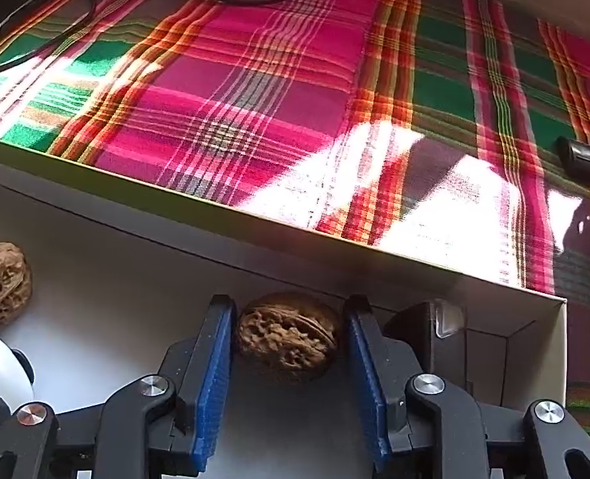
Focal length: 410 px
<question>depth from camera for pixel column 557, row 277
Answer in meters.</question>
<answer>0.151 m or so.</answer>
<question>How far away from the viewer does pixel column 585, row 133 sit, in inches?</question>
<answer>It's about 8.2 in away.</answer>
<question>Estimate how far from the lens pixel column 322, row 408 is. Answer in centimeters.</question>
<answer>I'd say 11.9 cm.</answer>
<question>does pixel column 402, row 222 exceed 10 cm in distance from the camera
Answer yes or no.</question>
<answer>Yes.</answer>
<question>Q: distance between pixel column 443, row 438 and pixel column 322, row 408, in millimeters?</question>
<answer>That's roughly 60 mm.</answer>
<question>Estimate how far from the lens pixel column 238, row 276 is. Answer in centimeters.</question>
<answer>It's 13.9 cm away.</answer>
